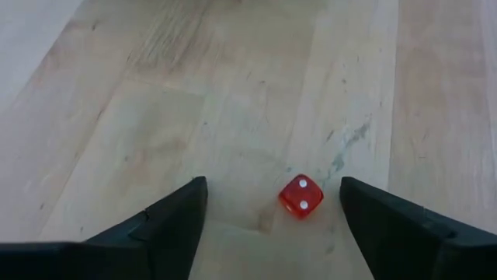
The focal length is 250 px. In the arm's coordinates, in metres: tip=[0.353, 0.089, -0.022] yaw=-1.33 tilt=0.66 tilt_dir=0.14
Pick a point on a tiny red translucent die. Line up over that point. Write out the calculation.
Tiny red translucent die: pixel (301, 195)
Going straight down, the gripper lands at: (273, 186)
Offset right in the picture ~ 0.008 m
Offset up in the picture ~ -0.005 m
Picture right, in the arm's axes = (cos(yaw), sin(yaw)) = (cos(-1.33), sin(-1.33)) = (0.238, -0.971)
Picture up, in the arm's axes = (-sin(yaw), cos(yaw)) = (0.971, 0.238)
Move = offset right * picture right + offset up * picture up = 0.008 * (0.238, -0.971) + (-0.005) * (0.971, 0.238) = (-0.003, -0.009) m
Goal = tip + move = (0.353, 0.089) + (-0.003, -0.009) = (0.350, 0.080) m
Distance to move = sqrt((-0.003)**2 + (-0.009)**2) = 0.009 m
Lined up before moving (within 0.02 m)? 0.009 < 0.02, so yes
